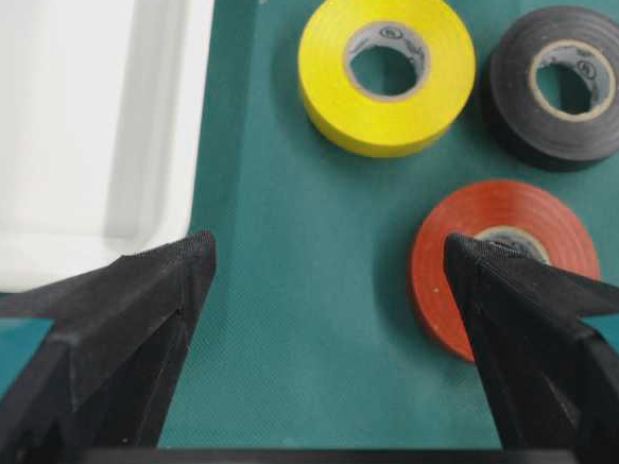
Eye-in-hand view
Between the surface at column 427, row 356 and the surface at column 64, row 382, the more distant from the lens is the surface at column 427, row 356.
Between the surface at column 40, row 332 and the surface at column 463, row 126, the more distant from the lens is the surface at column 463, row 126.
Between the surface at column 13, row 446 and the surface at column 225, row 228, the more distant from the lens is the surface at column 225, row 228.
